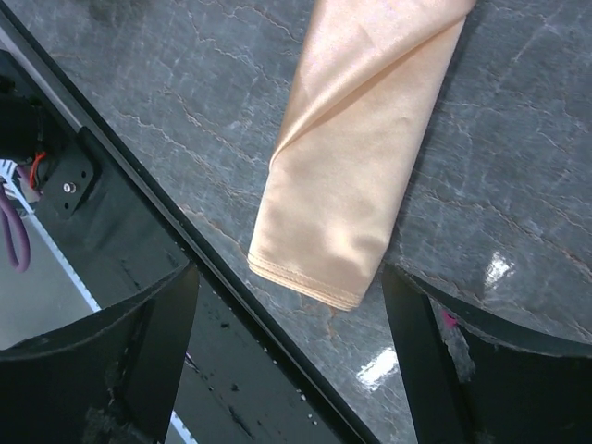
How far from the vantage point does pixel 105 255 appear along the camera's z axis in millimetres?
340

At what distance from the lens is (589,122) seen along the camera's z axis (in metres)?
0.18

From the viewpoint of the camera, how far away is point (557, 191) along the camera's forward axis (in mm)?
193

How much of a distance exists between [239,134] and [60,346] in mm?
223

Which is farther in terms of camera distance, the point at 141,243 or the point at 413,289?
the point at 141,243

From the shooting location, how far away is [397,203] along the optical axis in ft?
0.71

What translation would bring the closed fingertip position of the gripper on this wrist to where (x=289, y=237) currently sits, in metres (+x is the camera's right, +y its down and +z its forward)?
(-0.002, -0.011, 0.087)

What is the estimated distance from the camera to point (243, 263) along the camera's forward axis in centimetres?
28.0

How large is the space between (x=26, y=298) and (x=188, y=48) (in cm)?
33.3

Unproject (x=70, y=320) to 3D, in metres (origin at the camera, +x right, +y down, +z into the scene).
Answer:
(-0.232, 0.101, 0.371)

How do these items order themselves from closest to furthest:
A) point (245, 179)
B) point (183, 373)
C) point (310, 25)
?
point (310, 25)
point (245, 179)
point (183, 373)

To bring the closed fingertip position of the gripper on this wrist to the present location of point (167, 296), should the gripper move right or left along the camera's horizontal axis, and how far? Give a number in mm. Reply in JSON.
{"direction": "left", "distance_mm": 38}

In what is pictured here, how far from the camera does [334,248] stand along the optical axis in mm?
228

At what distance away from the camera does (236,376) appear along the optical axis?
0.29 metres

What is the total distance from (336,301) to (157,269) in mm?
174

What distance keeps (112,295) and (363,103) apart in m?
0.28

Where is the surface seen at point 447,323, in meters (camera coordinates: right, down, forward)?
(0.037, 0.025, 0.088)

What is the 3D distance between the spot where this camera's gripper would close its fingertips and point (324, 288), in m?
0.08

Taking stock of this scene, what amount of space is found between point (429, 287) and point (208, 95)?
0.23 meters

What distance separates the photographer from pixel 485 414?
0.07 meters

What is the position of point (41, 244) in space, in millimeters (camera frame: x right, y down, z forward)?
(-271, 23, 384)

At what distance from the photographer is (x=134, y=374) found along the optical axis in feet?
0.30

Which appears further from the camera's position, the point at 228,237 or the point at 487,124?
the point at 228,237

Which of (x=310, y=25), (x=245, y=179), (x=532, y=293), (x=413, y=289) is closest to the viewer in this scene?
(x=413, y=289)

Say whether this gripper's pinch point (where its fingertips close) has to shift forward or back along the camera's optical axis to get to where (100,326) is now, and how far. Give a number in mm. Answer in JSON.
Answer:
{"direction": "back", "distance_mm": 63}

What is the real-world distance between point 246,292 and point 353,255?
0.10 m

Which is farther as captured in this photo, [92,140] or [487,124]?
[92,140]
